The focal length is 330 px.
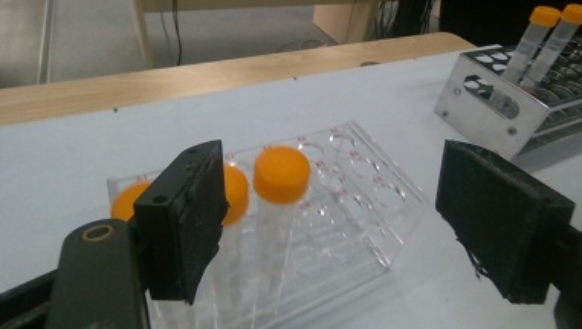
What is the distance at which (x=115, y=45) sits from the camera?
1.81 m

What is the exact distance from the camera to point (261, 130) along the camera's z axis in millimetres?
324

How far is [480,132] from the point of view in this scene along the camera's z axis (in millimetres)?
334

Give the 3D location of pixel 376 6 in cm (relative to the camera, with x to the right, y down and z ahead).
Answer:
(44.5, -81.9, 169.4)

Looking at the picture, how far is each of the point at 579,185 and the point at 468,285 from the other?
7.53 inches

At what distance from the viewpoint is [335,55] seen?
503mm

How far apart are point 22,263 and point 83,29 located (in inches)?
84.28

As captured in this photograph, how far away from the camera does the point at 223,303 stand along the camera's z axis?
0.17 meters

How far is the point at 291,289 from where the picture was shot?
0.20m

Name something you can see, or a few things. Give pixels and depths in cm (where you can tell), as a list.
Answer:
- clear plastic rack (356,204)
- metal tube rack (510,120): 30.3 cm

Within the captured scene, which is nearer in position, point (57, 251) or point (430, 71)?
point (57, 251)

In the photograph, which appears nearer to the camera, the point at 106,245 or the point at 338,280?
the point at 106,245

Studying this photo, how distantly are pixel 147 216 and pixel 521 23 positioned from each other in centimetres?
133.1

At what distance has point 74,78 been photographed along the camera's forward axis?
1.54 m

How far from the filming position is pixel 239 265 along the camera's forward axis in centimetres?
14.7

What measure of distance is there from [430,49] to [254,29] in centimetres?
178.4

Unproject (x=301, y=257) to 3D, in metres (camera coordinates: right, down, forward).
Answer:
(0.005, 0.044, 0.156)

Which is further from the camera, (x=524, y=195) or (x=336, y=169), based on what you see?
(x=336, y=169)
